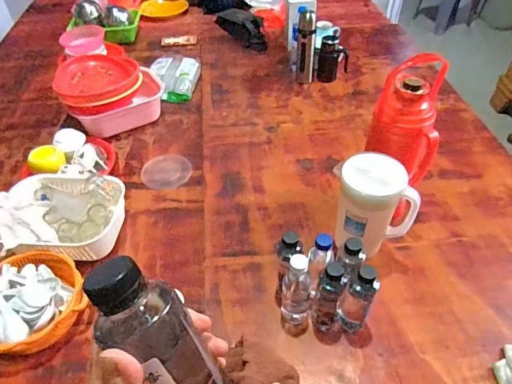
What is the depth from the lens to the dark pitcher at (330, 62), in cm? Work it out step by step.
Edges: (334, 35), (329, 83)
True size parallel to the image plane: about 17.2 cm
Size in the image = sqrt((334 - 329)^2 + (83 - 35)^2) = 48 px
Focal length: about 400 px
Depth = focal length * true size / size in the image = 400 * 17.2 / 48 = 143.3 cm
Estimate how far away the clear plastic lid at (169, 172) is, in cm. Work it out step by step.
Edges: (140, 175), (192, 169)
True size parallel to the image plane: about 15.6 cm
Size in the image = sqrt((192 - 140)^2 + (175 - 169)^2) = 52 px
Depth = focal length * true size / size in the image = 400 * 15.6 / 52 = 120.0 cm
